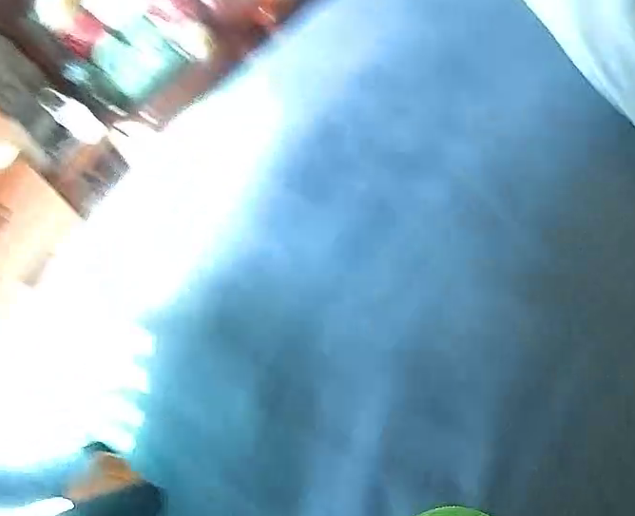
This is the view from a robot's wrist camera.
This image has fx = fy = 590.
Prompt: Check which of point (511, 9) and point (259, 391) is farther from the camera.
Response: point (511, 9)

Prompt: Which is the far one, point (411, 370) or point (517, 45)?
Response: point (517, 45)

Prompt: Is point (208, 31) or is the bed @ (547, 328) the farther one from the camera?
Response: point (208, 31)

Prompt: How big is the depth gap between point (228, 17) and point (424, 269) (centimetres)? Digits only.
Response: 105.7

